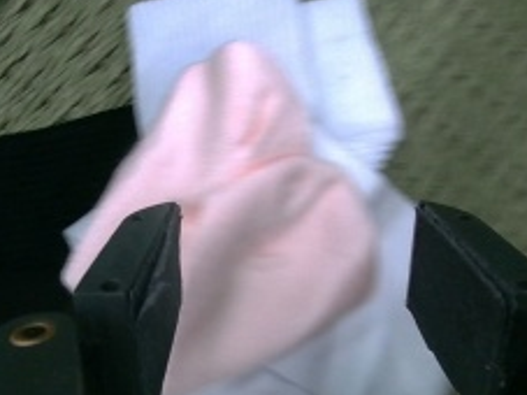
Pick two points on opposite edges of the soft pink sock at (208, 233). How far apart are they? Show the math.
True span ≈ 8.2 cm
Opposite edges: (147, 137), (284, 352)
Apparent span = √((284 − 147)² + (352 − 137)²) = 255 px
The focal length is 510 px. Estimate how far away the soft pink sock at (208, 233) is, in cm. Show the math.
Depth = focal length × true span ÷ apparent span = 510 × 8.2 ÷ 255 = 16.4 cm
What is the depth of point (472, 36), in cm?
22.4
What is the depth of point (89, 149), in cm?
19.8
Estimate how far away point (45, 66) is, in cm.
21.0
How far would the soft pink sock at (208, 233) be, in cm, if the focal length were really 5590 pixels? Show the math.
Depth = focal length × true span ÷ apparent span = 5590 × 8.2 ÷ 255 = 179.8 cm
